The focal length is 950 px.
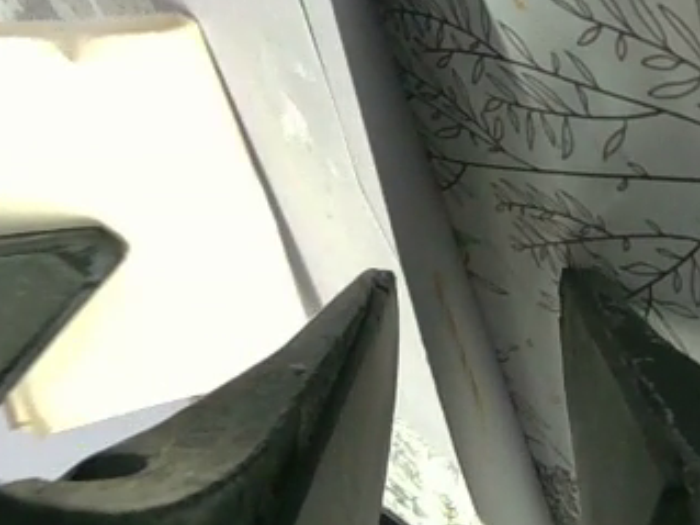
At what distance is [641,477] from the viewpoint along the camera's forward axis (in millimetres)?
79

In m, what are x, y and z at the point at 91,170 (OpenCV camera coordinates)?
(-0.070, -0.026, 0.270)

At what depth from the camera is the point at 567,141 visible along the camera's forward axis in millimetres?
125

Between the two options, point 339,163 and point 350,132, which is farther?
point 339,163

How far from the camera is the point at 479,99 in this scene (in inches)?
5.44

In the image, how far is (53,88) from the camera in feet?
0.833

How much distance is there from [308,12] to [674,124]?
75 millimetres

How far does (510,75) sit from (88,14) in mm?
219

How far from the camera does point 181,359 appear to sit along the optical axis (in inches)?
11.69

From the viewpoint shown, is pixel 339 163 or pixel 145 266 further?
pixel 145 266

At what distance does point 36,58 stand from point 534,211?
155mm

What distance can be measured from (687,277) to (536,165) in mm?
28

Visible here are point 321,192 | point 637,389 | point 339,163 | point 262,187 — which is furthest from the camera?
point 262,187

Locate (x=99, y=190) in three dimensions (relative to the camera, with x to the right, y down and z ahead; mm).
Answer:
(-68, -21, 273)

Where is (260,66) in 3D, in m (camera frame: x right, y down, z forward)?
(-0.019, -0.042, 0.204)

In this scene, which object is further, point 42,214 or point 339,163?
point 42,214

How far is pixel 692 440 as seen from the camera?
3.14 inches

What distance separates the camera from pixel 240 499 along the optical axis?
6.9 cm

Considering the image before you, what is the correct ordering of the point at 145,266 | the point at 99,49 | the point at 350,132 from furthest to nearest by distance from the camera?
1. the point at 145,266
2. the point at 99,49
3. the point at 350,132

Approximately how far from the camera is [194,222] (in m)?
0.278

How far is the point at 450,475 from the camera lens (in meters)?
0.293

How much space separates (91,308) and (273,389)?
202 mm

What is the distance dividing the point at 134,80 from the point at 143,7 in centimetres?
2.2
